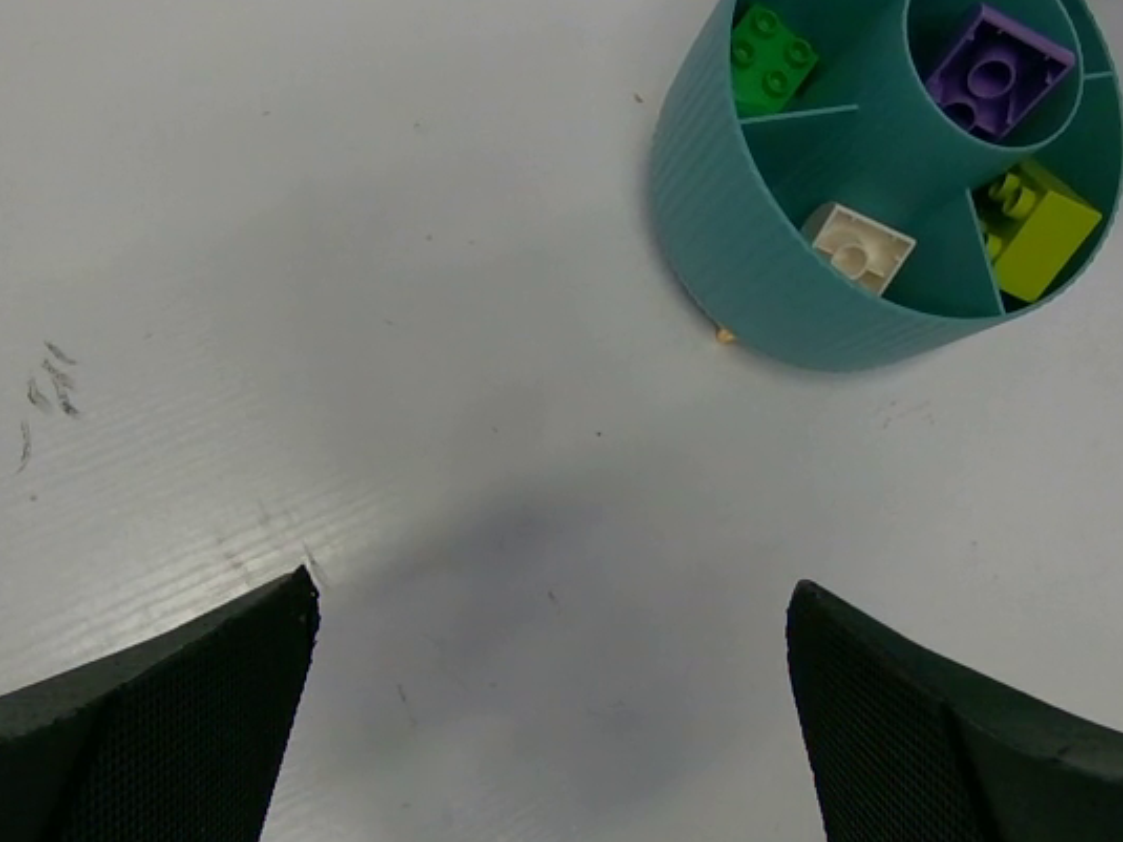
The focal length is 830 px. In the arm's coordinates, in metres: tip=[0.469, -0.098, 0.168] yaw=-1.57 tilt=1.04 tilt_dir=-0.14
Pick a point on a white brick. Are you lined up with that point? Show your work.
White brick: at (859, 248)
Where the gripper would land if it went straight down: (465, 601)
Error right in the image: about 0.120 m
Error up in the image: about 0.118 m
Image right, in the arm's axes = (cos(yaw), sin(yaw)) = (cos(-1.57), sin(-1.57)) = (0.001, -1.000)
Image up, in the arm's axes = (-sin(yaw), cos(yaw)) = (1.000, 0.001)
Move = error right * image right + error up * image up = 0.120 * (0.001, -1.000) + 0.118 * (1.000, 0.001) = (0.118, -0.120) m
New position = tip + move = (0.469, -0.098) + (0.118, -0.120) = (0.587, -0.218) m
Distance to move = sqrt(0.118^2 + (-0.120)^2) = 0.168 m
Lined up (within 0.02 m)? 0.168 >= 0.02, so no
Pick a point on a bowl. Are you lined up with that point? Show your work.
Bowl: at (750, 238)
Where the gripper would land if it went straight down: (465, 601)
Error right in the image: about 0.077 m
Error up in the image: about 0.113 m
Image right, in the arm's axes = (cos(yaw), sin(yaw)) = (cos(-1.57), sin(-1.57)) = (0.001, -1.000)
Image up, in the arm's axes = (-sin(yaw), cos(yaw)) = (1.000, 0.001)
Move = error right * image right + error up * image up = 0.077 * (0.001, -1.000) + 0.113 * (1.000, 0.001) = (0.113, -0.077) m
New position = tip + move = (0.469, -0.098) + (0.113, -0.077) = (0.582, -0.175) m
Distance to move = sqrt(0.113^2 + (-0.077)^2) = 0.137 m
Lined up (within 0.02 m)? 0.137 >= 0.02, so no
